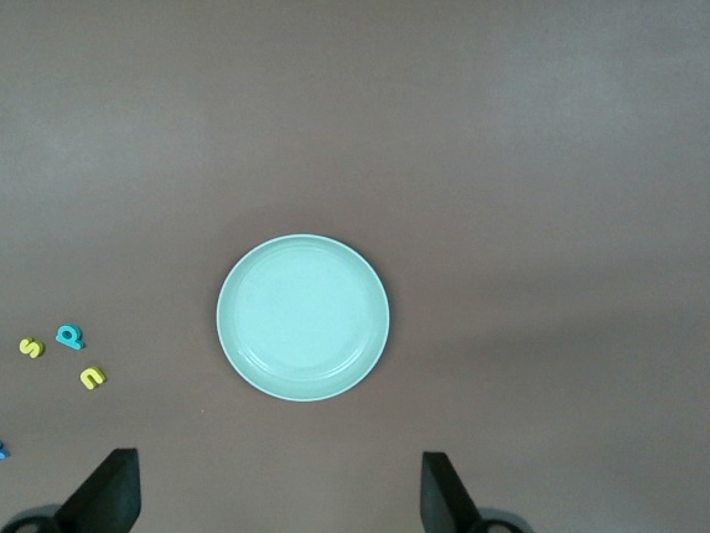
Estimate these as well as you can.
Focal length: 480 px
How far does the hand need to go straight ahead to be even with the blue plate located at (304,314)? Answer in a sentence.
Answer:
The axial distance from the jaws to the blue plate located at (304,314) is 16.0 in.
